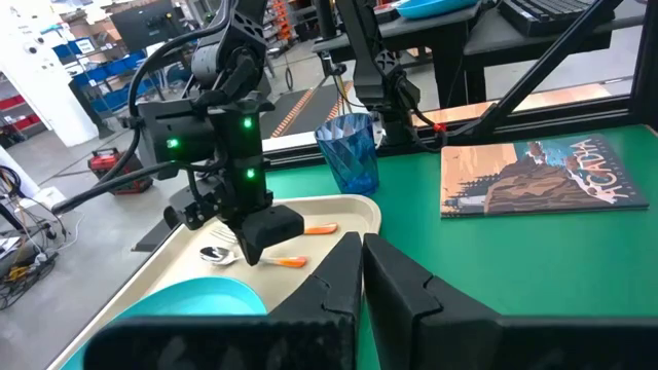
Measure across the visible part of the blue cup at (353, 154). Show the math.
Physical span ≈ 7.6 cm
Opposite edges: (325, 158), (375, 152)
Span in the image = √((375 - 325)² + (158 - 152)²) = 50 px
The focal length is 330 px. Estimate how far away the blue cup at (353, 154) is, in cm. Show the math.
Distance from the camera = focal length × physical span / span in the image = 330 × 7.6 / 50 = 50.2 cm
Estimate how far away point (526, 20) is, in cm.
75.7
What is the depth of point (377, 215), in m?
0.445
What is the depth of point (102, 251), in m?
2.540
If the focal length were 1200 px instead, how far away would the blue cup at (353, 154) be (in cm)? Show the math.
Distance from the camera = focal length × physical span / span in the image = 1200 × 7.6 / 50 = 182.4 cm
